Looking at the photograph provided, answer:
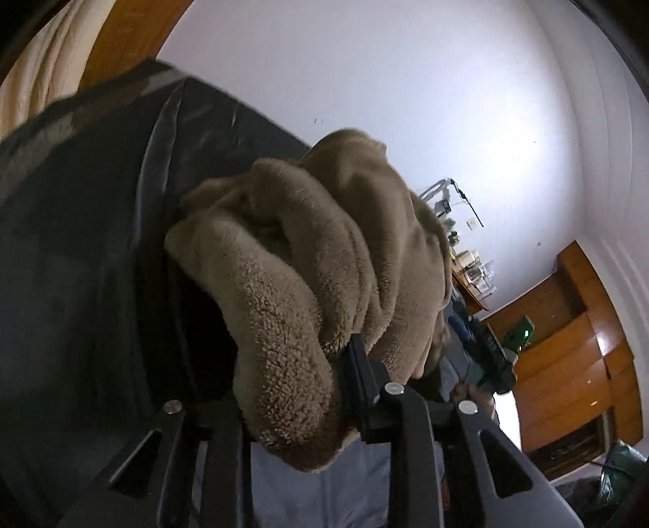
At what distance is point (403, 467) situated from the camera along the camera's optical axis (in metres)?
0.044

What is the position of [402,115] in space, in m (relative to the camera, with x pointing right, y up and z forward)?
(0.546, 1.051, 1.348)

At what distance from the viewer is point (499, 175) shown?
1.656 meters

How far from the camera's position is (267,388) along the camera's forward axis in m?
0.073

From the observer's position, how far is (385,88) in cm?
121.1

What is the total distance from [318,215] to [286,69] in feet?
5.127

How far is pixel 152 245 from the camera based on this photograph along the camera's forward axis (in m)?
0.151

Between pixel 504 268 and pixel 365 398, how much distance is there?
11.505ft

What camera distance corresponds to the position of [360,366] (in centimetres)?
8.7

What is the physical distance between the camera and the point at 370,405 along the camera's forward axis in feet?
0.233

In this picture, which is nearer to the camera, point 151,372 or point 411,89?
point 151,372

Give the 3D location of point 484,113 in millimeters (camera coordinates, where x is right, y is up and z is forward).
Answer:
(1215, 1183, 1260)

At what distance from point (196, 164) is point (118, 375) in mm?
217

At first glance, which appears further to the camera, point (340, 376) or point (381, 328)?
point (381, 328)

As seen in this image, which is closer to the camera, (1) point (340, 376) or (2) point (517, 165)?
(1) point (340, 376)

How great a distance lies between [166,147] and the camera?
8.05 inches

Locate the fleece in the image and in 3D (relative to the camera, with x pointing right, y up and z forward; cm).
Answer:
[308,260], at (-0.5, 0.5, 10.6)

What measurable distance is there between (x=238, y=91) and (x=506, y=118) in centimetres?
196.5
